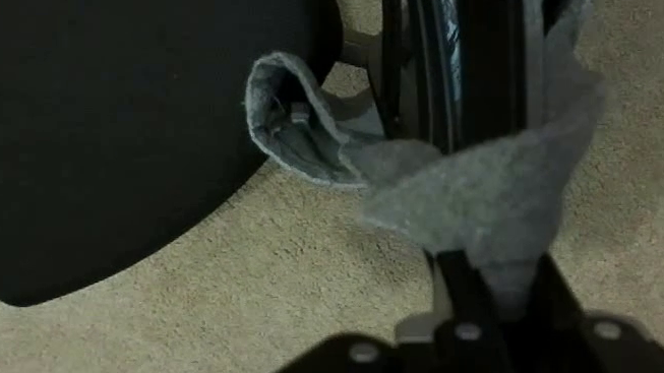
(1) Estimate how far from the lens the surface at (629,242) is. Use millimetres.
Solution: about 1091 mm
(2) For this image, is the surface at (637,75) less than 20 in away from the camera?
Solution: no
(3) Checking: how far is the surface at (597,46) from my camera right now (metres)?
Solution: about 1.00 m
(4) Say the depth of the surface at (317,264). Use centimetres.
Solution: about 118 cm
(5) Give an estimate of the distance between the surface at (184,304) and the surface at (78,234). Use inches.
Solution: about 24 in
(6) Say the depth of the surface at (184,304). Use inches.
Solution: about 49 in
